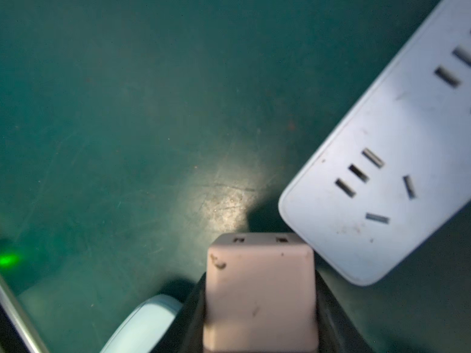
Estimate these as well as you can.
the pink charger at column 260, row 311 lateral offset from jaws (centimeters; count right as positive) = 0.1
the pink charger at column 260, row 311 z-depth (centimeters) = 7.1
